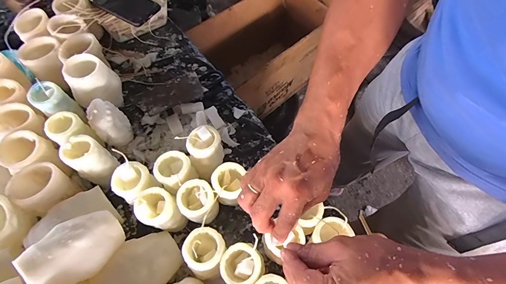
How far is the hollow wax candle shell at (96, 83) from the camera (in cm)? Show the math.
Edges: (64, 80), (121, 80)
True size ≈ 10.5 cm
Size in the image = 121 - 64 = 57 px
Focal length ≈ 290 px
Distance = focal length · true size / size in the image = 290 · 10.5 / 57 = 53.4 cm
